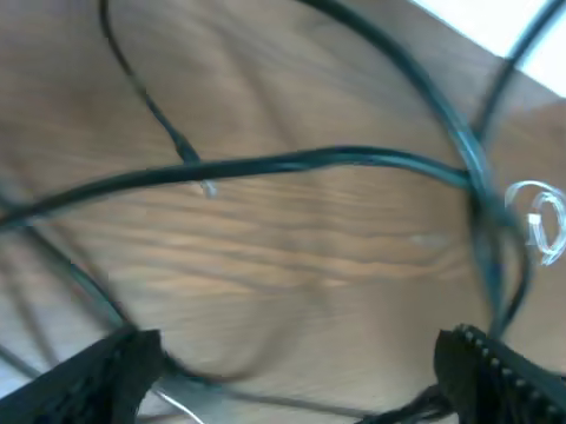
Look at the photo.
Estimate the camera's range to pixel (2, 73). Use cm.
22.7 cm.
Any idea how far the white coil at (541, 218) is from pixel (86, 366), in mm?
742 mm.
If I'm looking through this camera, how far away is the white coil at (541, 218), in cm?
63.6 cm.
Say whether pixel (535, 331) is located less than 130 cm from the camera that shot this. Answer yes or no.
Yes.
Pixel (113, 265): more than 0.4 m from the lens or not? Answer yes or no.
No.
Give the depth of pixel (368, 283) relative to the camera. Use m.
0.379 m.
